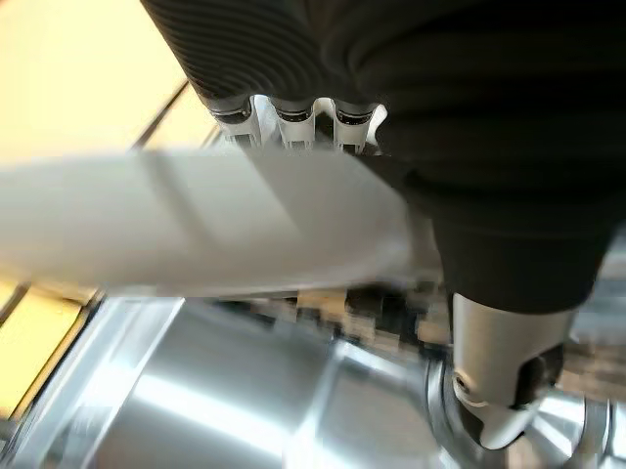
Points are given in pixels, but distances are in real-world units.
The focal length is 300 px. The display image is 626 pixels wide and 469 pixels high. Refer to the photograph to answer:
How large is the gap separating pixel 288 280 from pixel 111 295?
0.06 metres

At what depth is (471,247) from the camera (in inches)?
2.45

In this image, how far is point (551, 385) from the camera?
7.7cm

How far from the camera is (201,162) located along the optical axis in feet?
0.27

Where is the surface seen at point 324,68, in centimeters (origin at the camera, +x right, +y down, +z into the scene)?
(0.1, -4.1, 6.9)

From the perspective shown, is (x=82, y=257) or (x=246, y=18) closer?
(x=246, y=18)

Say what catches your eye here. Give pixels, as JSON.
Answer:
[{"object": "plate", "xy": [197, 225]}]

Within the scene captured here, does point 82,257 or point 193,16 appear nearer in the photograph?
point 193,16

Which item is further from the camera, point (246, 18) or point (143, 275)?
point (143, 275)

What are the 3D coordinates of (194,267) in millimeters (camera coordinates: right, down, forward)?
(-39, 5, 95)

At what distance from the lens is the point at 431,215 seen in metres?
0.06

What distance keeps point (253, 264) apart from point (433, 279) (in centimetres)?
6.8

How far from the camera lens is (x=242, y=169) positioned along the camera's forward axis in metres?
0.08

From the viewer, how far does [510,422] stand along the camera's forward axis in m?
0.09

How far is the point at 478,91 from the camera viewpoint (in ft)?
0.15

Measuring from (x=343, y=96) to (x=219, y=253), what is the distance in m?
0.06

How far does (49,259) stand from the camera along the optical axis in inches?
3.51

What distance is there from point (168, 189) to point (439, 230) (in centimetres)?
6.9
